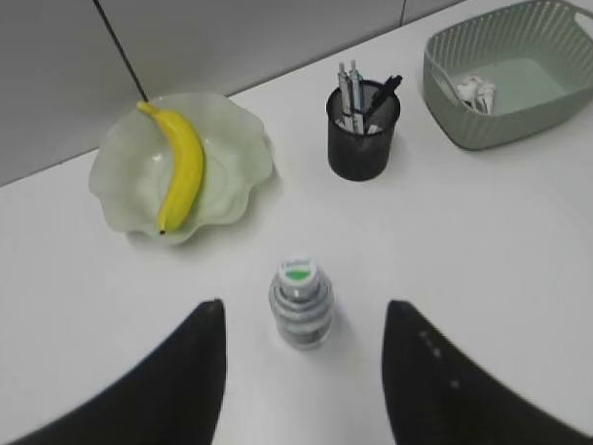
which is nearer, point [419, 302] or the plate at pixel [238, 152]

point [419, 302]

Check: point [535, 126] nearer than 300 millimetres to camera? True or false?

false

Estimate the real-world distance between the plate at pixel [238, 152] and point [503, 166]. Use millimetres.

~332 millimetres

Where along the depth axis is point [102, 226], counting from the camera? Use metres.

~0.59 metres

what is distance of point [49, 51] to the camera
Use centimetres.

~49 centimetres

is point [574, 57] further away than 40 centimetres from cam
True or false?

true

